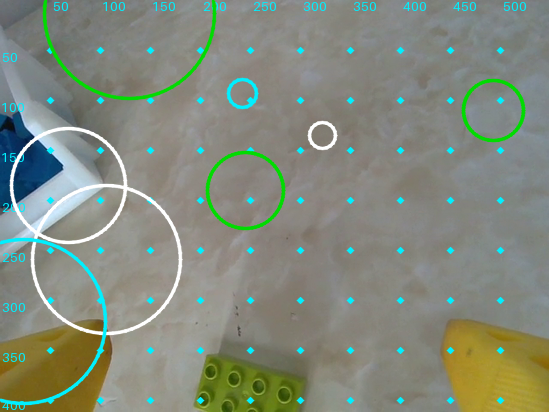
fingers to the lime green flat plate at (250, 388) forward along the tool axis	67 millimeters
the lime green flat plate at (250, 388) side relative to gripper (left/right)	left
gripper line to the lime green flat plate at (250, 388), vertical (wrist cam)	112 millimeters down
